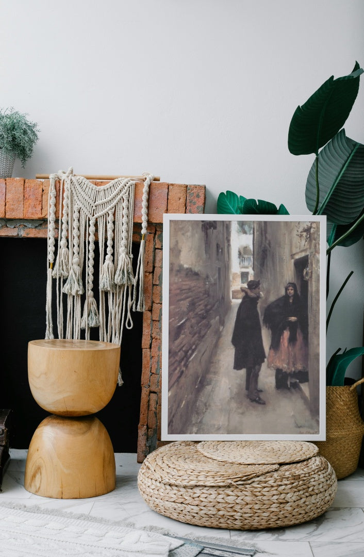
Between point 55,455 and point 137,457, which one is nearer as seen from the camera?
point 55,455

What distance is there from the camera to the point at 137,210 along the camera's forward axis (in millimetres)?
2184

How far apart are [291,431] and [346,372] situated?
1.97 feet

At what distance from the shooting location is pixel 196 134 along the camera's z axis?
241cm

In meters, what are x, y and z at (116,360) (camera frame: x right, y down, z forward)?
(-0.25, 0.31, 1.90)

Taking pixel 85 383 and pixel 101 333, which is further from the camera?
pixel 101 333

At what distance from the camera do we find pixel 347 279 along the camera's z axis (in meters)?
2.27

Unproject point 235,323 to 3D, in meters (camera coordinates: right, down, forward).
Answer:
(0.21, 0.18, 1.99)

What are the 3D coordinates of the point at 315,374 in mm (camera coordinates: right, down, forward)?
(535, 384, 2000)

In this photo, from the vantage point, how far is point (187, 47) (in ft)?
7.90

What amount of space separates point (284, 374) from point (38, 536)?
105cm

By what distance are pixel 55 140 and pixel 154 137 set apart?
478 mm

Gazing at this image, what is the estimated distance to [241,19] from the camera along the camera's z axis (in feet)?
7.91

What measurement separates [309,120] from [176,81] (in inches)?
29.8

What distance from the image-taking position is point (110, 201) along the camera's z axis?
2.18 meters

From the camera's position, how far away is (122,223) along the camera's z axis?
2164mm

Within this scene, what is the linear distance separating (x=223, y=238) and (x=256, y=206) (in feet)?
0.67

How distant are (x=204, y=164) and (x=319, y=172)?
551 millimetres

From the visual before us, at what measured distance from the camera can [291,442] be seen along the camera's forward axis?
193 cm

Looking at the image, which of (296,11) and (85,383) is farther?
(296,11)

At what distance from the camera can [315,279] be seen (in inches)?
78.8
